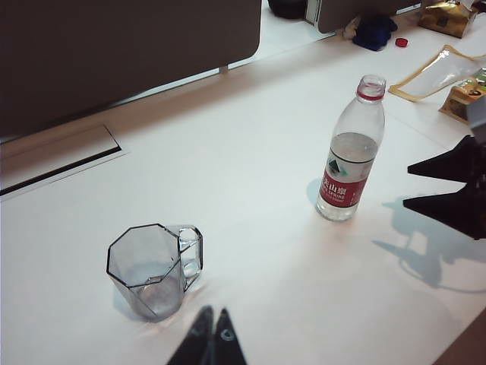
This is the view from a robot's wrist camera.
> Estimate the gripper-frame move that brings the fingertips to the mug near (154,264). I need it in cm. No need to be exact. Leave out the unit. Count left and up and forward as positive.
(12, -24, 28)
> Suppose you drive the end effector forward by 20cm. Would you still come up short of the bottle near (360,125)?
Yes.
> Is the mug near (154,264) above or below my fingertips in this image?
Above.
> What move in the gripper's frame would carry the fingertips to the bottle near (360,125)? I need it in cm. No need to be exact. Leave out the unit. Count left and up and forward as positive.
(-14, -7, 35)
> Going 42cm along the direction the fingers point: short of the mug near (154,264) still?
No.
